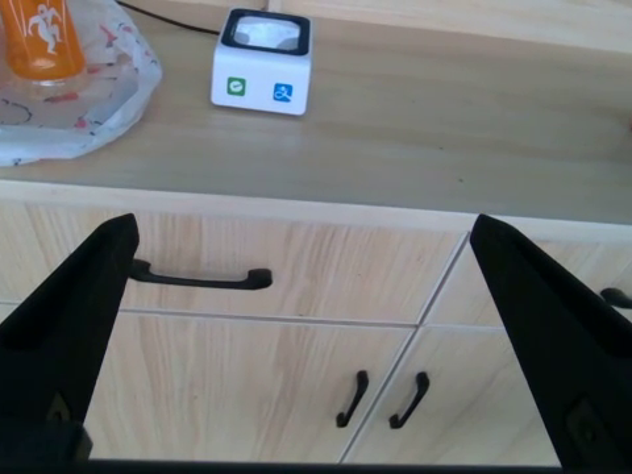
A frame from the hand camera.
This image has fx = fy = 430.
1. Checking: how far is the spot at (605, 200) from my camera right now? Reply in plain English.
The depth of the spot at (605, 200) is 41.5 cm.
2. So how far away from us is the scanner at (265, 59) in this picture? Reply in plain English.
Judging by eye, the scanner at (265, 59) is 40.4 cm from the camera.
3. So how far is the spot at (161, 266) from the scanner at (265, 59)? Reply in plain English.
The 3D distance between the spot at (161, 266) and the scanner at (265, 59) comes to 21.2 cm.
4. Estimate the true distance between the spot at (605, 200) and the spot at (191, 263). Reply in plain English.
From the spot at (605, 200) to the spot at (191, 263) it is 37.5 cm.
5. For this image, is the spot at (191, 263) less than 61 cm away from the camera?
yes
6. What's the distance to the spot at (404, 258) from the camera position? Reply in plain English.
Relative to the camera, the spot at (404, 258) sits at a depth of 38.6 cm.
7. So how far away from us is the spot at (23, 245) in this picture? Reply in plain English.
Judging by eye, the spot at (23, 245) is 34.4 cm from the camera.
